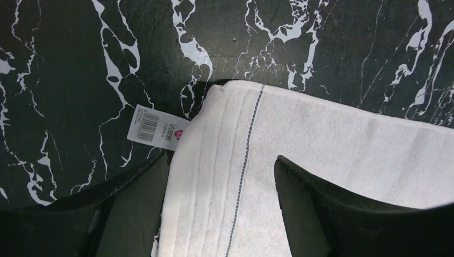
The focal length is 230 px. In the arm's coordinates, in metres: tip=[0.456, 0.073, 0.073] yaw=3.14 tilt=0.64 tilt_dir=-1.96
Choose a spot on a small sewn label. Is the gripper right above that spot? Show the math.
Small sewn label: pixel (156, 128)
Going straight down, the gripper lands at: (204, 135)
Error right in the image ~ -0.039 m
Error up in the image ~ 0.010 m
Image right, in the arm's axes = (cos(yaw), sin(yaw)) = (cos(3.14), sin(3.14)) = (-1.000, 0.002)
Image up, in the arm's axes = (-sin(yaw), cos(yaw)) = (-0.002, -1.000)
Move = error right * image right + error up * image up = -0.039 * (-1.000, 0.002) + 0.010 * (-0.002, -1.000) = (0.039, -0.010) m
New position = tip + move = (0.456, 0.073) + (0.039, -0.010) = (0.495, 0.063) m
Distance to move = sqrt(0.039**2 + (-0.010)**2) = 0.040 m
Lined up (within 0.02 m)? 0.040 >= 0.02, so no
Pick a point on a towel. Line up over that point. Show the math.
Towel: pixel (380, 155)
Going straight down, the gripper lands at: (204, 135)
Error right in the image ~ 0.199 m
Error up in the image ~ -0.039 m
Image right, in the arm's axes = (cos(yaw), sin(yaw)) = (cos(3.14), sin(3.14)) = (-1.000, 0.002)
Image up, in the arm's axes = (-sin(yaw), cos(yaw)) = (-0.002, -1.000)
Move = error right * image right + error up * image up = 0.199 * (-1.000, 0.002) + (-0.039) * (-0.002, -1.000) = (-0.199, 0.039) m
New position = tip + move = (0.456, 0.073) + (-0.199, 0.039) = (0.257, 0.112) m
Distance to move = sqrt((-0.199)**2 + 0.039**2) = 0.203 m
Lined up already (within 0.02 m)? 0.203 >= 0.02, so no
